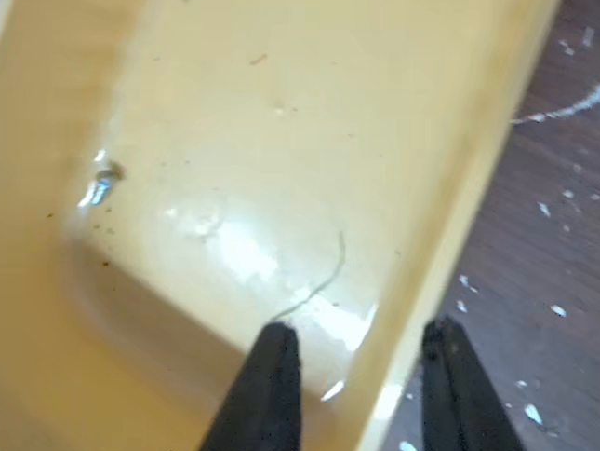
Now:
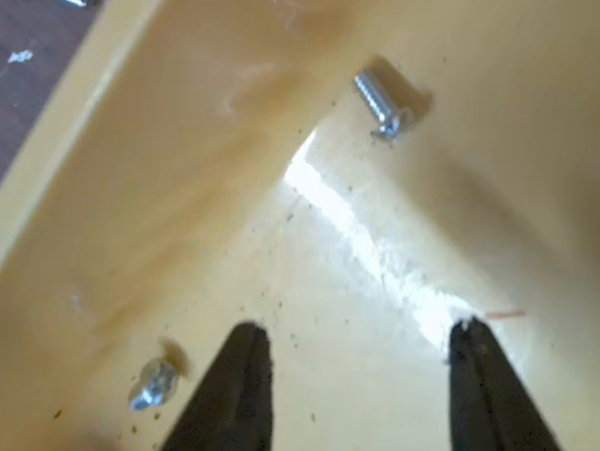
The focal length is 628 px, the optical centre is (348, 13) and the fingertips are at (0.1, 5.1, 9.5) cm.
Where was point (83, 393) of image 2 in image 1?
[63, 202]
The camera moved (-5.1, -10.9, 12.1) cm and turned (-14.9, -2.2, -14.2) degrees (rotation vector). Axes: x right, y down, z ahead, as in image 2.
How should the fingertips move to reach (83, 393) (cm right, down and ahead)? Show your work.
Match in image 1: (63, 202)
Lens distortion: small
Without the rotation = (63, 202) rotated by (14.9, 2.2, 14.2) degrees = (83, -35)
Shift in y = -35 - 393 = -428 px
Pixels from centre = -35 - 13 = -48 px
Depth = (focal length * move down - pixels from centre * move ahead) / shift = (628 * (-10.9) - (-48) * 12.1) / (-428) = (-6845.2 - (-580.8)) / (-428) = -6264.4 / (-428) = 14.6 cm
Right of the camera ≈ -6.2 cm
Down from the camera ≈ 8.3 cm
From the fingertips = (right, down, depth) - fingertips = (-6.2, 8.3, 14.6) - (0.1, 5.1, 9.5) = (-6.3, 3.2, 5.1) cm
Would closing now pinch that exact spot? no
